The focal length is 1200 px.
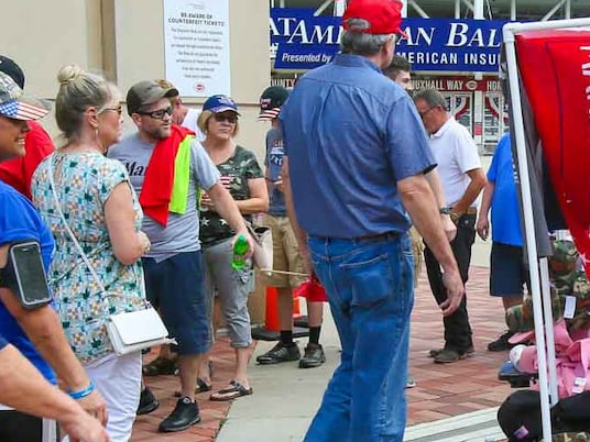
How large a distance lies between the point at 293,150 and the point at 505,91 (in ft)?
4.70

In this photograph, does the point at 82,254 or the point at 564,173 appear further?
the point at 82,254

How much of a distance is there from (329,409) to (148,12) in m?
4.85

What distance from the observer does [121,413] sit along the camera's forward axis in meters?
5.02

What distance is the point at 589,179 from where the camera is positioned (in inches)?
144

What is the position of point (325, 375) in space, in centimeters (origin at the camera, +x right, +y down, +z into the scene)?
(21, 104, 819)

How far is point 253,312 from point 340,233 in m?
5.45

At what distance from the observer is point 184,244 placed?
276 inches

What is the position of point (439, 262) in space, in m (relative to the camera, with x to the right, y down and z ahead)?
(0.58, 0.17, 4.84)

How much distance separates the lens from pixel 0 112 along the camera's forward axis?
3.64 m

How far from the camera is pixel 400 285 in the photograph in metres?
4.82

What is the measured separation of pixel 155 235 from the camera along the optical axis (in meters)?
6.95

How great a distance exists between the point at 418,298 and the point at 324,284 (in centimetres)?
718

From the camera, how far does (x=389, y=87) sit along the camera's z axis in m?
4.82

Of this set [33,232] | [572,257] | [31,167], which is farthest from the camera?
[31,167]

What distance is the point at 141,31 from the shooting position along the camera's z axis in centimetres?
907

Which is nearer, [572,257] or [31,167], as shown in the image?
[572,257]

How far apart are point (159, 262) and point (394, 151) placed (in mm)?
2599

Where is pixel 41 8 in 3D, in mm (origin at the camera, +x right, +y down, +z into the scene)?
(-1634, -1402, 8559)

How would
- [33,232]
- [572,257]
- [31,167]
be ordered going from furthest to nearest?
[31,167] → [572,257] → [33,232]

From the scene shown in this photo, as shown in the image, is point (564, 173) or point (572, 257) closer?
point (564, 173)

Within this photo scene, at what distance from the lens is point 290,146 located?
195 inches

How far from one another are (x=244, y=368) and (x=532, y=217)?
172 inches
